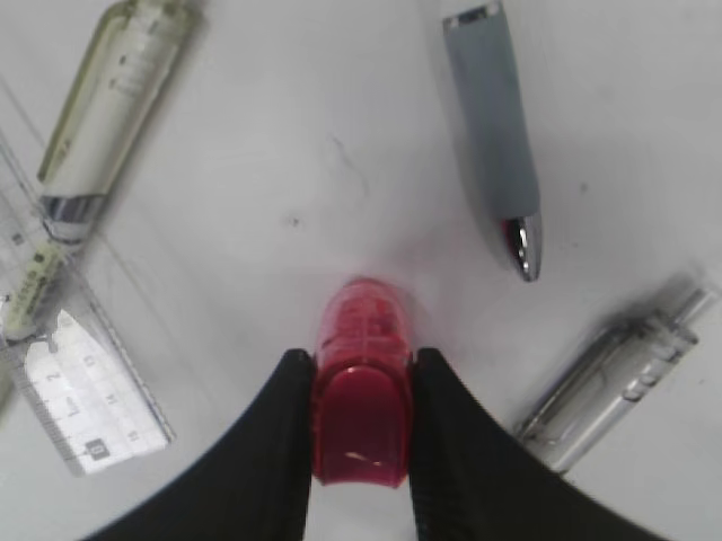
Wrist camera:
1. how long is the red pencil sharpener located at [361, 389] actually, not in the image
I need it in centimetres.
close to 4.5 cm
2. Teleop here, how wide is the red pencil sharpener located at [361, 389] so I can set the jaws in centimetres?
My estimate is 1.8 cm.
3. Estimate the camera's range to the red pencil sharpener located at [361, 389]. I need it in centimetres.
About 10.0 cm.
